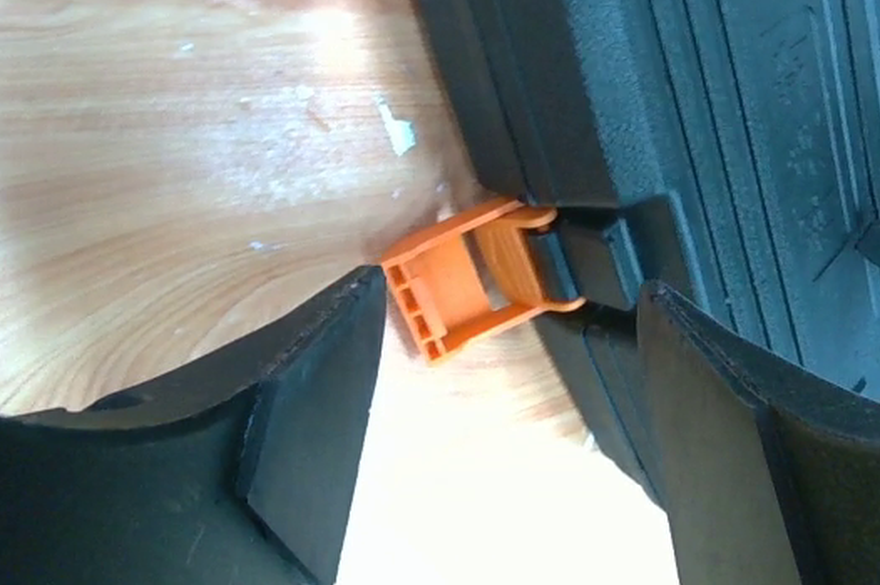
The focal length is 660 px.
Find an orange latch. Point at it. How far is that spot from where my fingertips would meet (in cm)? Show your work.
Where the fingertips would meet: at (508, 291), depth ≈ 14.9 cm
Orange latch: at (432, 278), depth ≈ 18.4 cm
Forward = object depth − fingertip depth = 18.4 − 14.9 = 3.5 cm
Right of the fingertips ≈ -2.2 cm
Down from the fingertips ≈ 0.1 cm
Straight-line distance = √(forward² + right² + down²) = √(3.5² + (-2.2)² + 0.1²) = 4.1 cm
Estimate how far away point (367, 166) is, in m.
0.176
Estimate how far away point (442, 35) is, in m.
0.170
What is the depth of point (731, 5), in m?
0.164
